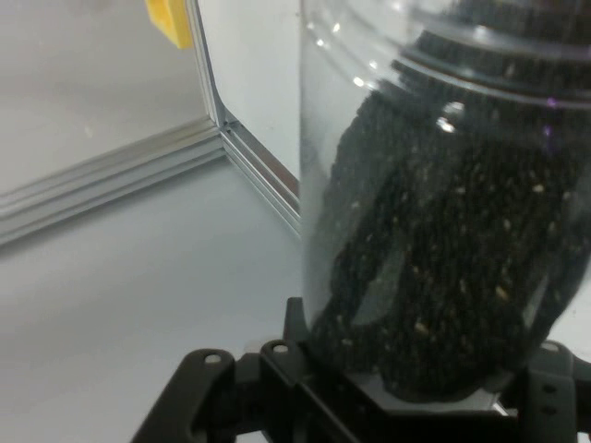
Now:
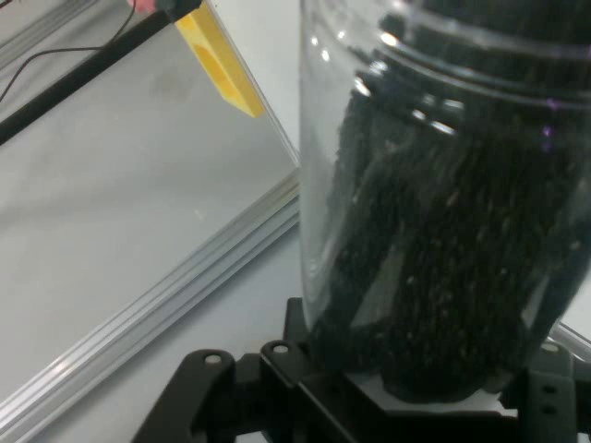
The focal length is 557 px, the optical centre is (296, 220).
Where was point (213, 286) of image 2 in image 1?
[88, 205]
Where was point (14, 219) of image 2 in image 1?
out of view
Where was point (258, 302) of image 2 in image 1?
[132, 232]
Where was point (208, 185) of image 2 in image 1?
[106, 105]
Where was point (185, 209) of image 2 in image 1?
[74, 120]
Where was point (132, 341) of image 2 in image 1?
out of view
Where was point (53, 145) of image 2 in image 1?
out of view
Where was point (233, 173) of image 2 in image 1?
[136, 100]
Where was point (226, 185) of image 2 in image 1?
[126, 110]
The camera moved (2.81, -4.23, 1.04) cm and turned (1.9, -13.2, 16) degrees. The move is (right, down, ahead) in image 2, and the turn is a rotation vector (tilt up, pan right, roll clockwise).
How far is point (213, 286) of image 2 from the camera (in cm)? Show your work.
Same point in image 1: (88, 205)
Lens distortion: small
Corrected for the turn = (88, 205) rotated by (-1.9, 13.2, -16) degrees = (229, 261)
Shift in y = 261 - 286 = -25 px
Pixels from centre = 261 - 220 = 41 px
Depth = (focal length * move down - pixels from centre * move ahead) / shift = (557 * (-4.23) - 41 * 1.04) / (-25) = (-2356.11 - 42.64) / (-25) = -2398.75 / (-25) = 96.0 cm
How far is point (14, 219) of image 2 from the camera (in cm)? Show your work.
Same point in image 1: out of view, so can't triangulate
Depth ≈ 126.7 cm
